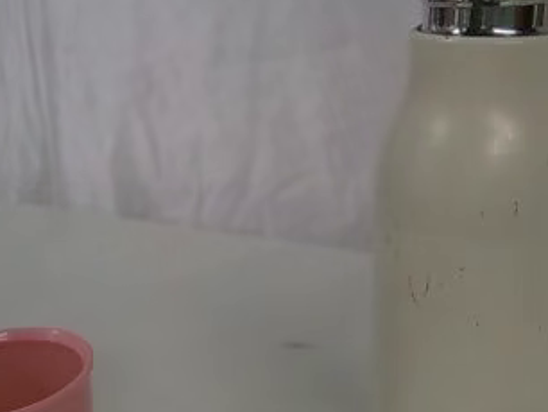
### Could you tell me how far apart the point at column 59, row 108 and the bottle near column 480, row 294 really are (centimetres)? Just the number.
65.1

### Tell me the distance from the camera to the bottle near column 480, row 294. In centimetres, please. Just the number.
20.5

### What is the distance between the camera and the point at column 59, row 108 (centimetres)? Just the number.
77.5

### What's the depth to the point at column 147, row 278 (centimetres)? Just the number.
56.2

### If you stretched a string from the point at column 179, row 296 straight to the point at column 147, row 278, how long would it be (centimetres)? Just the number.
4.5

### Need depth of the point at column 128, row 142 from the camera. In centimetres, please. Just the number.
74.5

### depth of the point at column 179, row 296
In centimetres, please. Just the number.
52.9

### Does the camera see the point at column 470, row 133 at a greater distance than the point at column 222, row 273?
No

